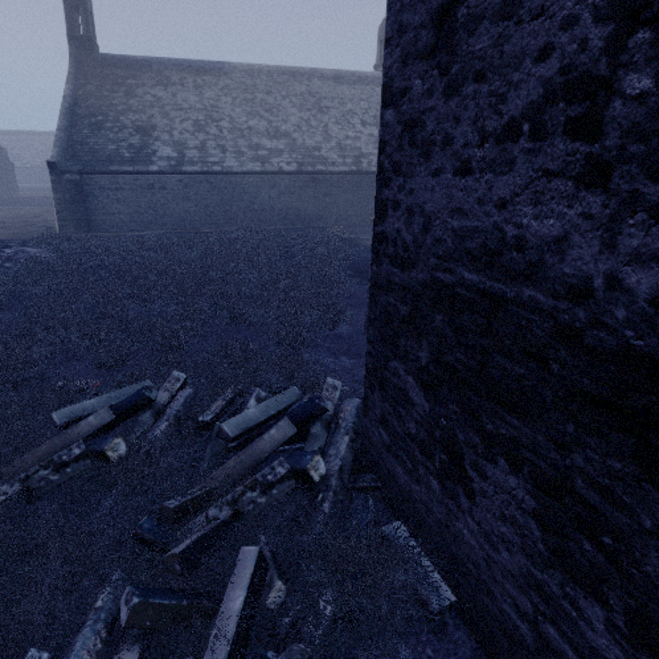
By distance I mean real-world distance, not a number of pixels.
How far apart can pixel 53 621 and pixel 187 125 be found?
75.6 ft

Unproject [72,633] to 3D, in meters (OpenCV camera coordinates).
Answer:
(-1.70, 1.98, 2.79)

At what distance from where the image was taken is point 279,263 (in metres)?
13.0

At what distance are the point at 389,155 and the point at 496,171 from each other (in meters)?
1.28

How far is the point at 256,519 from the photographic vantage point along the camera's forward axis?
11.9ft

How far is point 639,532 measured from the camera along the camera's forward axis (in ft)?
6.20

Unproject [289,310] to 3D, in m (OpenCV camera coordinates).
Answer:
(-0.83, -0.40, 8.40)

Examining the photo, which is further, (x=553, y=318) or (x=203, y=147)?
(x=203, y=147)

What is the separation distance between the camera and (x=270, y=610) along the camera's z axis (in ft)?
10.1

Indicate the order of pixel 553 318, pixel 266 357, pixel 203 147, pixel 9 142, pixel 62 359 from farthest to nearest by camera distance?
pixel 9 142, pixel 203 147, pixel 62 359, pixel 266 357, pixel 553 318

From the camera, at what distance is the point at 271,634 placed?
117 inches

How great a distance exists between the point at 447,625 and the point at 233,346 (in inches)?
188

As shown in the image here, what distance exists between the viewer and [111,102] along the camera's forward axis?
67.6 feet

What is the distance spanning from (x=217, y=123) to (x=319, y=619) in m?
23.6

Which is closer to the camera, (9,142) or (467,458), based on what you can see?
(467,458)

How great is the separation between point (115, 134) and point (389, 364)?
2194 centimetres

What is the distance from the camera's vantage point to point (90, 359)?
6.38m

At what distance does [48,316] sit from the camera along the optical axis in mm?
7929

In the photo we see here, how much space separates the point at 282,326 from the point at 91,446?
409 cm

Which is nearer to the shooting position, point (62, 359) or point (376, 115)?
point (62, 359)

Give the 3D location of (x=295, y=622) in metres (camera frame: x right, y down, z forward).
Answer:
(-0.25, 2.02, 3.07)

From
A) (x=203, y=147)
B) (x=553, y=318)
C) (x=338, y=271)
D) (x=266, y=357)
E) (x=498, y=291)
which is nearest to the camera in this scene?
(x=553, y=318)

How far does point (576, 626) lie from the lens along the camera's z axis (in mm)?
2284
